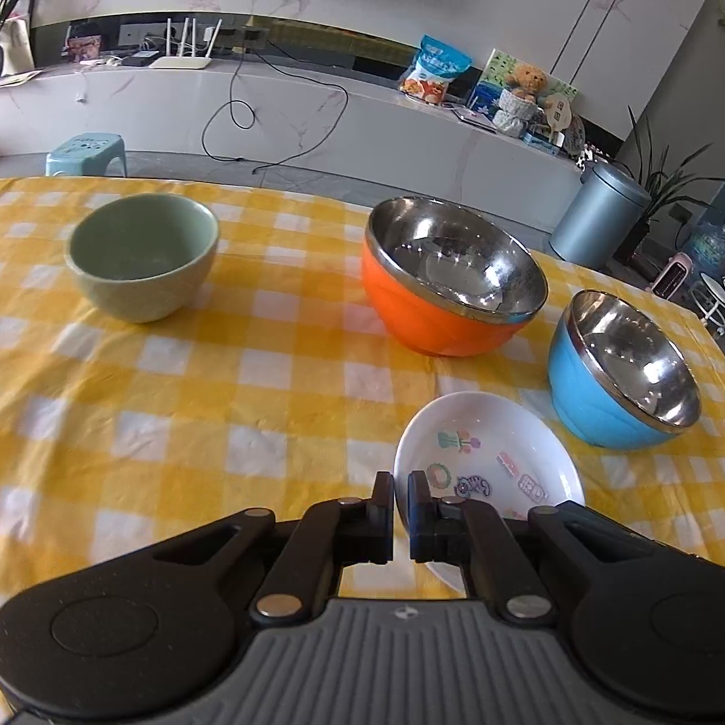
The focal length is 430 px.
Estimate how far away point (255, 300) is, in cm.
27.8
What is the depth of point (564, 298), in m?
0.430
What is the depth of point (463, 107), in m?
1.370
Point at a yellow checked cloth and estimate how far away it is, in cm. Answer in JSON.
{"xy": [97, 436], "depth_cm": 18.0}
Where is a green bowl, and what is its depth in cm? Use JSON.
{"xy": [142, 253], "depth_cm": 24.0}
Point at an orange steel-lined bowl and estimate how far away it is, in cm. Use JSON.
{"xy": [433, 317], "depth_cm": 23.9}
